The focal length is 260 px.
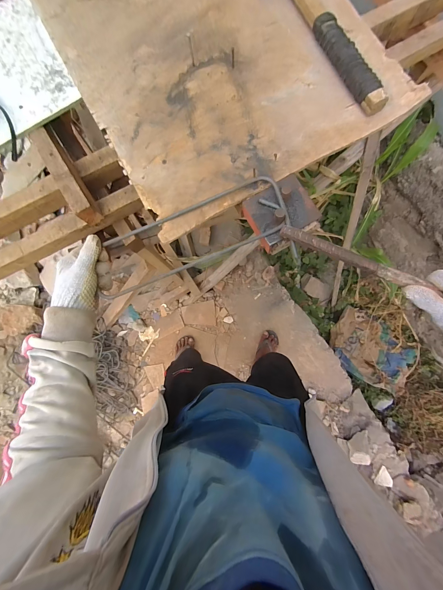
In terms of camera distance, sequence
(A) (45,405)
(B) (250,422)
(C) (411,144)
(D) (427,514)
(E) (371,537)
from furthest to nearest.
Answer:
(D) (427,514)
(C) (411,144)
(B) (250,422)
(A) (45,405)
(E) (371,537)

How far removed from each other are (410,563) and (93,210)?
59.4 cm

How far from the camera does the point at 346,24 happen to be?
446 millimetres

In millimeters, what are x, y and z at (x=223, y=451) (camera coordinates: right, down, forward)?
(3, 193, 327)

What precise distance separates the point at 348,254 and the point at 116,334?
1346mm

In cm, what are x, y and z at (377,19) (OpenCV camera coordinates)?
(34.3, -60.5, 53.4)

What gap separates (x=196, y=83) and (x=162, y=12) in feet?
0.550

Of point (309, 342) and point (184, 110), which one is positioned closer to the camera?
point (184, 110)

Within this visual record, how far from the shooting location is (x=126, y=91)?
1.540ft

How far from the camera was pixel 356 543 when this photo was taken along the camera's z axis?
206 millimetres

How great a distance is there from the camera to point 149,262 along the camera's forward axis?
3.354 ft

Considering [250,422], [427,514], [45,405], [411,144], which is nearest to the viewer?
[45,405]

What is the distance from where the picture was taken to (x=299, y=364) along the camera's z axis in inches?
53.22

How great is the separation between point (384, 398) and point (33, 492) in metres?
1.851

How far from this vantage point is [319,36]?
421 millimetres

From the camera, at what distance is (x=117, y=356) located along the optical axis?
4.508 feet

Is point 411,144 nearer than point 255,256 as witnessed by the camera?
Yes

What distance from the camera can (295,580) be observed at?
0.529 feet

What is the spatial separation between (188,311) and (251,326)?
35.7 cm

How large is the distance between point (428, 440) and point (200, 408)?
74.02 inches

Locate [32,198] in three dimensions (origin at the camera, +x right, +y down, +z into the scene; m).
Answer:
(-0.387, -0.200, 0.534)

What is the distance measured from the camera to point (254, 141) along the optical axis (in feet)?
1.437

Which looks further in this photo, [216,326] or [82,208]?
[216,326]
